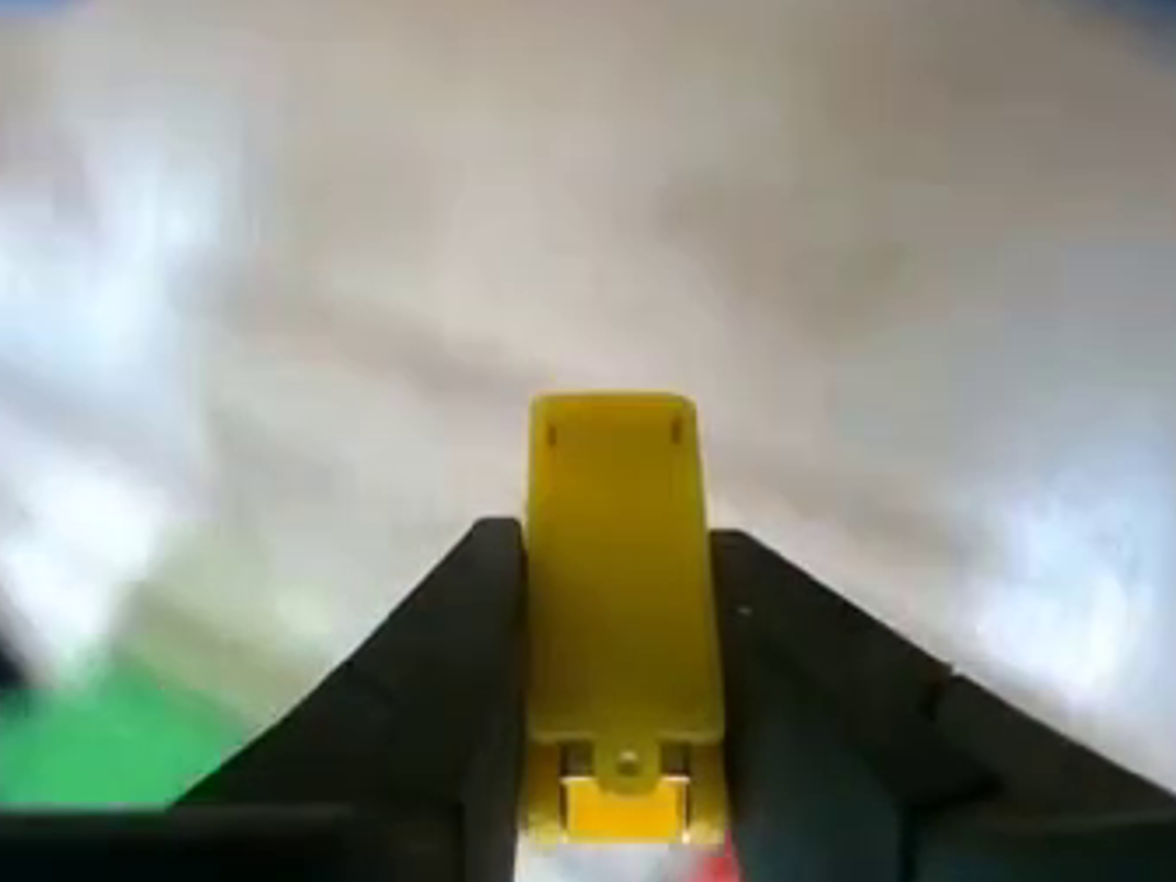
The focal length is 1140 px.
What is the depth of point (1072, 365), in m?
0.101
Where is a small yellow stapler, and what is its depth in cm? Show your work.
Pixel: (621, 579)
Edges: (623, 393), (623, 841)
Apparent size = 841 - 393 = 448 px
True size: about 3.8 cm
Depth = focal length * true size / apparent size = 1140 * 3.8 / 448 = 9.7 cm
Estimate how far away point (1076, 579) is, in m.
0.118
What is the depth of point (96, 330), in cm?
22.0
